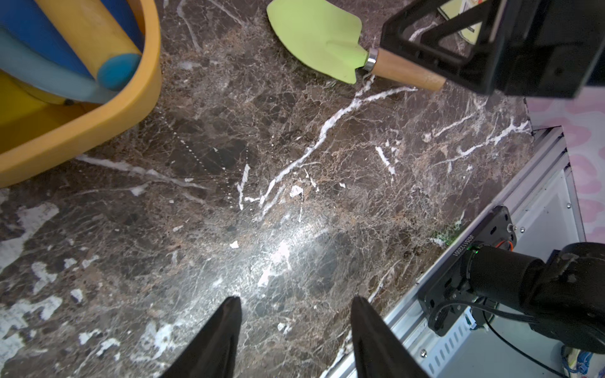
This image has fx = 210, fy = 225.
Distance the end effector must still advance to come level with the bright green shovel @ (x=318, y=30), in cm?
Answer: Around 17.5 cm
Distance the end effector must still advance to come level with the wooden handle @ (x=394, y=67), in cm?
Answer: Around 17.0 cm
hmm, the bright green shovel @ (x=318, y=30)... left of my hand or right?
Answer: Right
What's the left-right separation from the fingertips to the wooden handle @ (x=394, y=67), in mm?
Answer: Right: 94 mm
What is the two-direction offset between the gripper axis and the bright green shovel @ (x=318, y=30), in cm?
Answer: Right: 2.0 cm and up: 12.1 cm
